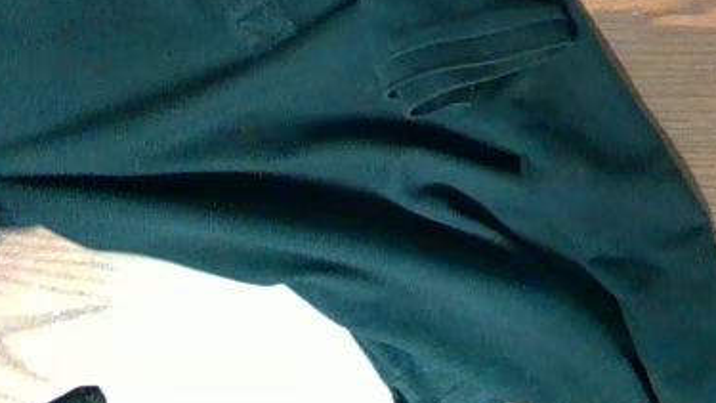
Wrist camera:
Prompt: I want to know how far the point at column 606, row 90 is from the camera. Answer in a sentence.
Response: The point at column 606, row 90 has a depth from the camera of 31.8 cm.

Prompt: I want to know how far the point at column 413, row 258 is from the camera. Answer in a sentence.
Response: The point at column 413, row 258 has a depth from the camera of 36.3 cm.

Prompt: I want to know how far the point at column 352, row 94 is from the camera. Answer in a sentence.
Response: The point at column 352, row 94 has a depth from the camera of 34.8 cm.

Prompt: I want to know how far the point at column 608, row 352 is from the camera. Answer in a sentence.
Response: The point at column 608, row 352 has a depth from the camera of 34.7 cm.

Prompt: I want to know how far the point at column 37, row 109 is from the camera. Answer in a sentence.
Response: The point at column 37, row 109 has a depth from the camera of 37.9 cm.

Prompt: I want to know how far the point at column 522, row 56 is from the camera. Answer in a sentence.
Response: The point at column 522, row 56 has a depth from the camera of 30.1 cm.

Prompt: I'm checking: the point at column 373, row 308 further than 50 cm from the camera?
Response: No

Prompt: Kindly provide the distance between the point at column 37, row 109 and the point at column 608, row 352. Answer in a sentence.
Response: The straight-line distance between the point at column 37, row 109 and the point at column 608, row 352 is 36.2 cm.

